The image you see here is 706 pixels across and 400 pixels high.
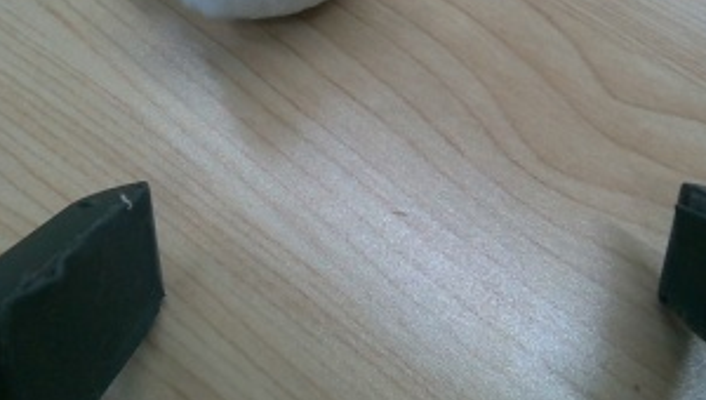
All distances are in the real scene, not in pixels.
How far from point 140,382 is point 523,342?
0.07 meters

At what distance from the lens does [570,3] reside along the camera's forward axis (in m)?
0.12

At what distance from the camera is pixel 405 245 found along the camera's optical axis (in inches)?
4.01

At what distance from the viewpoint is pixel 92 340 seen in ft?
0.22

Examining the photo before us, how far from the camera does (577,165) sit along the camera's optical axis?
0.11 metres

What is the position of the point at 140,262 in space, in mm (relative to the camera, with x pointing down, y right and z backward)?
(9, -32, -79)

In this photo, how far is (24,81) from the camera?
0.394 feet

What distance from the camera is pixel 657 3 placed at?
0.409 feet

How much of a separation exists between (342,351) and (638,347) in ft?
0.18

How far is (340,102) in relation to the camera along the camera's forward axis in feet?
0.38

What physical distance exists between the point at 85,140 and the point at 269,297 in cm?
5.6

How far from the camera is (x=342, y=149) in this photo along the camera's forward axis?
0.363 ft

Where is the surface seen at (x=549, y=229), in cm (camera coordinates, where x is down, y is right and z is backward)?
(0.6, 4.0, -10.2)

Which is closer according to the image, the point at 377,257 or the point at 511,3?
the point at 377,257

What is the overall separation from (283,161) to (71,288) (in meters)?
0.05

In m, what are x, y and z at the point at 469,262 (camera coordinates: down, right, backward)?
(0.012, 0.023, -0.100)

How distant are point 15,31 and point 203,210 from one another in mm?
72

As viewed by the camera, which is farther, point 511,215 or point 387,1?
point 387,1

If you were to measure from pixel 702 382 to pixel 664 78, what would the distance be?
6.6 centimetres

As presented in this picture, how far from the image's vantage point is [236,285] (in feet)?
0.33

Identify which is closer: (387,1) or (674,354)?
(674,354)
